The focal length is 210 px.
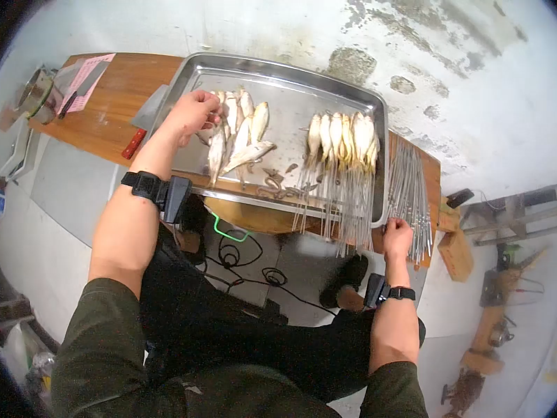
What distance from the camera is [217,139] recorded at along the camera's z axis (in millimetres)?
467

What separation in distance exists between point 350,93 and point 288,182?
0.344 metres

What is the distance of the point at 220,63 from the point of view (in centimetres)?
57.4

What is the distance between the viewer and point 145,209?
9.81 inches

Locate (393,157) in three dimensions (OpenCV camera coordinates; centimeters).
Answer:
(38.2, -17.4, 63.0)

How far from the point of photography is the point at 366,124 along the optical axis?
0.472 m

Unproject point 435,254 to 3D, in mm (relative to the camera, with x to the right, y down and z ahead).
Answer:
(858, 254, 926)

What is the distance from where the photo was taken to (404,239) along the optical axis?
16.71 inches

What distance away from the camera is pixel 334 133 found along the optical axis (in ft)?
1.574

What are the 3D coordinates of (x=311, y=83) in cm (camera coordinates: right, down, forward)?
(9.1, -36.3, 53.5)

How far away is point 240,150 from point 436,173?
72.9 centimetres

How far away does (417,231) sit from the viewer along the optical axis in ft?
1.962

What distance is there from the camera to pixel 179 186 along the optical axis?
289 mm

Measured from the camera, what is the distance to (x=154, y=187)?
0.272m

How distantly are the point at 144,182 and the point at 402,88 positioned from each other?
649 millimetres

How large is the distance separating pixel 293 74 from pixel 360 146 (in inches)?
12.09
